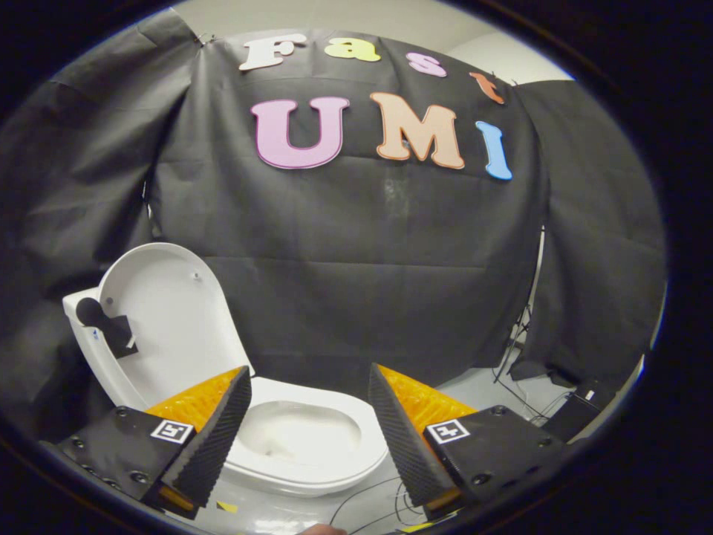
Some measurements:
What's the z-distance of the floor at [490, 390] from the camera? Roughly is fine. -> Its depth is about 84 centimetres.
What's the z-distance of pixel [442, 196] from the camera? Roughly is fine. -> Its depth is about 72 centimetres.
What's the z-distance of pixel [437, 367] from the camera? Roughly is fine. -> Its depth is about 86 centimetres.
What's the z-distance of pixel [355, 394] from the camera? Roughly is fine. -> Its depth is about 81 centimetres.
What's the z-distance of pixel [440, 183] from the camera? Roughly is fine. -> Its depth is about 71 centimetres.
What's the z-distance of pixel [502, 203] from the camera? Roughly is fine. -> Its depth is about 76 centimetres.
